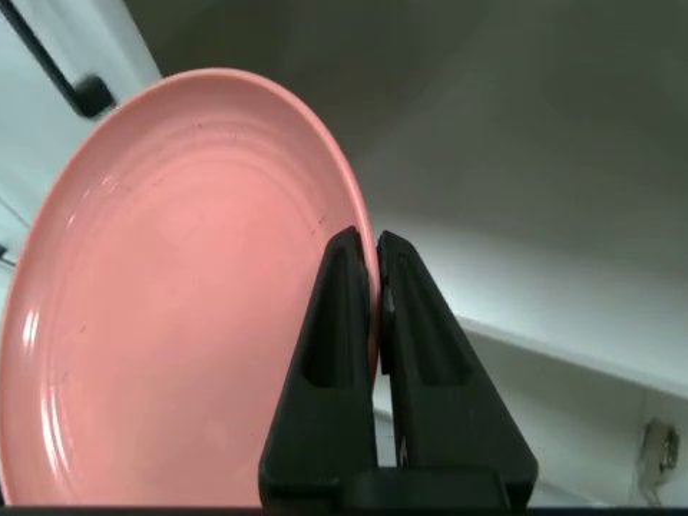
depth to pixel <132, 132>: 16.7 centimetres
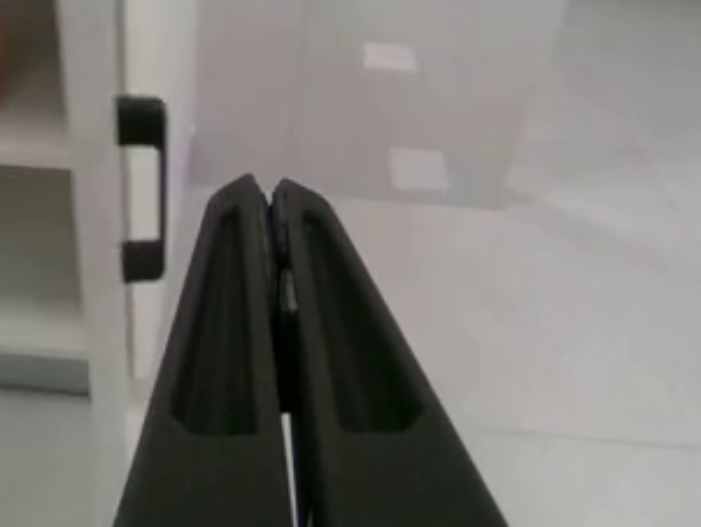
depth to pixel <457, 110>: 135.0 centimetres
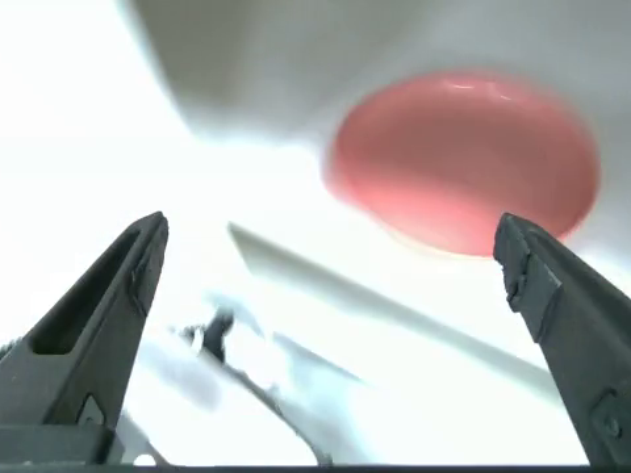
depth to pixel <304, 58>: 33.0 centimetres
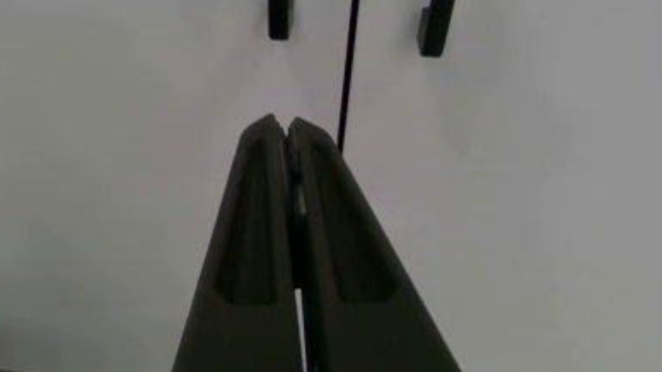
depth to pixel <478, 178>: 35.1 centimetres
